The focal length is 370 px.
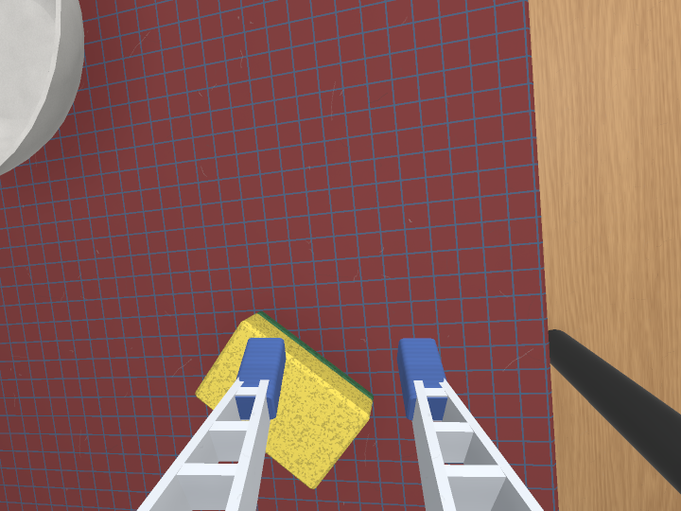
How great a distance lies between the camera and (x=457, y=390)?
0.701 ft

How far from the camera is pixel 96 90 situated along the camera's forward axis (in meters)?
0.241

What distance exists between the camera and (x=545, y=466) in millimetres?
208

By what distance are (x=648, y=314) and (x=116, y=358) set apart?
1.230 metres

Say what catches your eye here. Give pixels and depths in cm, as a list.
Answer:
- sponge (305, 401): 20.3 cm

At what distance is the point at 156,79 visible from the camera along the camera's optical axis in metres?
0.233

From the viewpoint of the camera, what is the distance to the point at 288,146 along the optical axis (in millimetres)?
220

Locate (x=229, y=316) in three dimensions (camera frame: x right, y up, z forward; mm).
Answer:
(-72, -39, 237)

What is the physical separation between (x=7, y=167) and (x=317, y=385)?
0.685 feet

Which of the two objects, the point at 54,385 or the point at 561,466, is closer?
the point at 54,385

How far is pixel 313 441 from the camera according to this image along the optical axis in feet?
0.670

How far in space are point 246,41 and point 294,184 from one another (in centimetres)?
9.0

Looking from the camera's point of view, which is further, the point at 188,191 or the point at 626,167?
the point at 626,167

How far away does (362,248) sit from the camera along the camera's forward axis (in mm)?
217

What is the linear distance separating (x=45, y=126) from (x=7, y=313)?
16.0 cm

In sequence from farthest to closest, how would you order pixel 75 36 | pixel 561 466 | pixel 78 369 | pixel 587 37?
pixel 561 466 → pixel 587 37 → pixel 78 369 → pixel 75 36

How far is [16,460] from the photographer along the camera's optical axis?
0.923ft

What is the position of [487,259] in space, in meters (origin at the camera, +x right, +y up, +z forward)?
(0.082, -0.002, 0.204)
